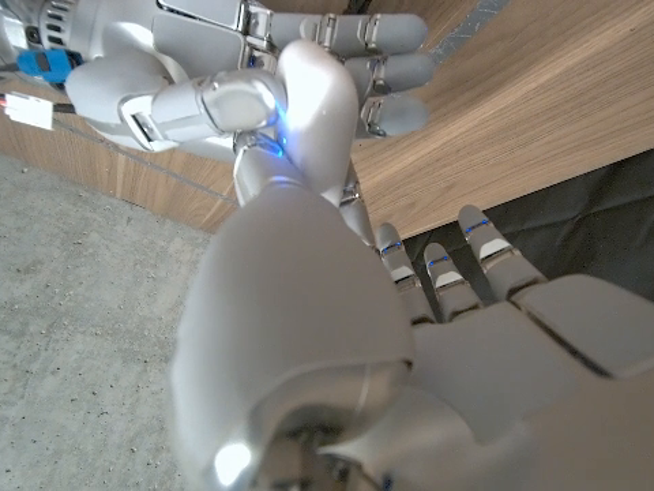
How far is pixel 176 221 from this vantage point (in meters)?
0.890

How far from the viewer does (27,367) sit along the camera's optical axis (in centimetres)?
64.9

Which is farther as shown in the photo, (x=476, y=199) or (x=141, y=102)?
(x=476, y=199)

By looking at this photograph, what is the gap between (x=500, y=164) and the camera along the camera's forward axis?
1.276 ft

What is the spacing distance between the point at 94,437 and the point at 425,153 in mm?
785

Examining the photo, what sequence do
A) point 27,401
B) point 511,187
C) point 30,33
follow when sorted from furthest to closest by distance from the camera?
1. point 27,401
2. point 511,187
3. point 30,33

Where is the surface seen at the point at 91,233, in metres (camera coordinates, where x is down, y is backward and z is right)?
(-0.024, -0.784, -0.545)

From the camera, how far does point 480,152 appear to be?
378mm

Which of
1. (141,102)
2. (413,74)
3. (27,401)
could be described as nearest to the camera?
(141,102)

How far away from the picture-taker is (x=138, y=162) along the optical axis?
663 millimetres

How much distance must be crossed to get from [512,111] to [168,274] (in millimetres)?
818

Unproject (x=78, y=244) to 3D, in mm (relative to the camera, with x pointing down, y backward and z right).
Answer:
(0, -766, -561)

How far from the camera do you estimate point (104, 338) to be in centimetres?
71.9

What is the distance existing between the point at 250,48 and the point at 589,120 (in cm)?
35.4

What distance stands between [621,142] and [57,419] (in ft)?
3.265

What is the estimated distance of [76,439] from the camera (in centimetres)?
63.2

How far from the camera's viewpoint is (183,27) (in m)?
0.180

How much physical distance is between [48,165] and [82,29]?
79.5 centimetres

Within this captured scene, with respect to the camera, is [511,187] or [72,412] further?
[72,412]

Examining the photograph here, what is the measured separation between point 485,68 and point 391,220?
0.310m

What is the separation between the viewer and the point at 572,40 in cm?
24.7

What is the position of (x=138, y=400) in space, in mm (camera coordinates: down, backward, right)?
(307, -696, -399)

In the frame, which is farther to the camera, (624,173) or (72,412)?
(72,412)
